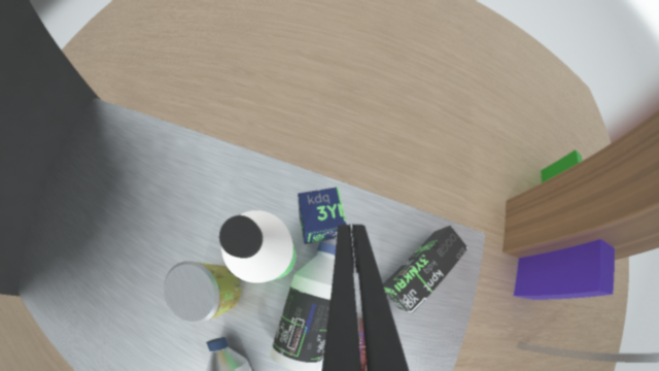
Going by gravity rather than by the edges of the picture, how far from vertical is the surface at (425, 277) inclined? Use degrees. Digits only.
90

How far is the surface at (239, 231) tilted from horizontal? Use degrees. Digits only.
0

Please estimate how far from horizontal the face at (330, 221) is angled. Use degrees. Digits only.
0

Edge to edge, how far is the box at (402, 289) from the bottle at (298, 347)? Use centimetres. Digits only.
6.3

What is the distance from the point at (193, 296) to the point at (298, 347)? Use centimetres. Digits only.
13.8

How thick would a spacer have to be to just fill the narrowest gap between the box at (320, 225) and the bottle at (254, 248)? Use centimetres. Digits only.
1.5

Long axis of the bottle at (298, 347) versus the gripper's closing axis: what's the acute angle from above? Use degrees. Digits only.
73

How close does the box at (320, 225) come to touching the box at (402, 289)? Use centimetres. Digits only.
10.4

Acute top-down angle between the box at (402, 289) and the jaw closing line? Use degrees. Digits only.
39

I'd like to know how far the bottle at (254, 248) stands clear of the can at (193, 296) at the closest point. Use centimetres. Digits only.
3.1

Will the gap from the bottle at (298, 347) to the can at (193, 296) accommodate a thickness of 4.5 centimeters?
yes

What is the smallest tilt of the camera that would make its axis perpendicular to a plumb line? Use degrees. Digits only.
69

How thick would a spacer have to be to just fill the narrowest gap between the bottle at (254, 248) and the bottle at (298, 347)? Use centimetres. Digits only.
0.8

